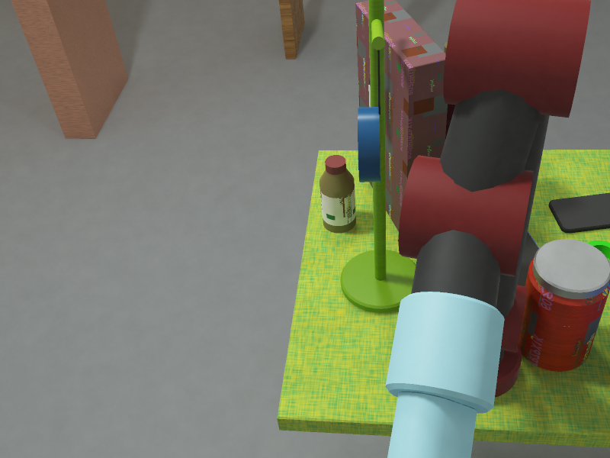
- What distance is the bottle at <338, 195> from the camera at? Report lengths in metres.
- 1.002 m
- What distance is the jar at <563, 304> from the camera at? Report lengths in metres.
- 0.756 m
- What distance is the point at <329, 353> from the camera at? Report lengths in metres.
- 0.891 m
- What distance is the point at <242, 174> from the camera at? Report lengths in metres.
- 2.374 m
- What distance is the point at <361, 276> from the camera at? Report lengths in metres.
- 0.965 m
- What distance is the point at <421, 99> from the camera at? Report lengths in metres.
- 0.858 m
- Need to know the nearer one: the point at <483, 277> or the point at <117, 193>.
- The point at <483, 277>
